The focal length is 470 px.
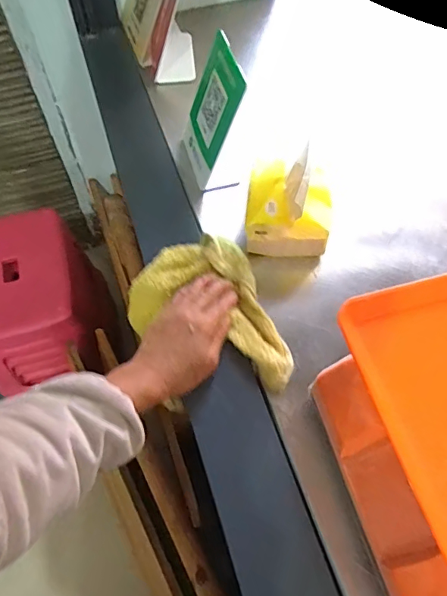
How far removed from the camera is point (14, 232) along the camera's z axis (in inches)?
38.18

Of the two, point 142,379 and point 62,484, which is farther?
point 142,379

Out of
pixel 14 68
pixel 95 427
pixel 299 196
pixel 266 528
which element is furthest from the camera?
pixel 14 68

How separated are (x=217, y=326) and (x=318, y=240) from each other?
0.16m

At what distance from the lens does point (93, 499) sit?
1.09 metres

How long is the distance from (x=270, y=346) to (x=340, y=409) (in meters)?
0.10

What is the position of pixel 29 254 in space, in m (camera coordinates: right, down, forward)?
(-0.393, -0.088, 0.957)

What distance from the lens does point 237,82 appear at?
1.728 feet

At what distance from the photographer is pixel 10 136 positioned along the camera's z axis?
3.829 feet

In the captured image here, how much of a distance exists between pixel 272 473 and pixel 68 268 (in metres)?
0.67

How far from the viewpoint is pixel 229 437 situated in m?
0.47

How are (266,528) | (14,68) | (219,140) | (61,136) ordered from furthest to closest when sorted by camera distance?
(61,136) → (14,68) → (219,140) → (266,528)

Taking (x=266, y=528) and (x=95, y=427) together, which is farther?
(x=266, y=528)

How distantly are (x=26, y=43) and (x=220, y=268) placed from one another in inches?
30.33

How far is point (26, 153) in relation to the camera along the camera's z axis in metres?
1.23

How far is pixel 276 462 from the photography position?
446 millimetres

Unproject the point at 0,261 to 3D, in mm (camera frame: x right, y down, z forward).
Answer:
(-451, -74, 957)

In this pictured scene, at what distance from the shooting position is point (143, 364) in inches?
18.15

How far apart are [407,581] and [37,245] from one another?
0.85 metres

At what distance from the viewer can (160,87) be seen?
2.392ft

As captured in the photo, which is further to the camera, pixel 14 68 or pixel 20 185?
pixel 20 185

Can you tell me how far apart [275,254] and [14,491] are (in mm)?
373

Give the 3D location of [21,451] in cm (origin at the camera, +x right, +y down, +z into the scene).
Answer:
(-13.5, 10.3, 31.6)
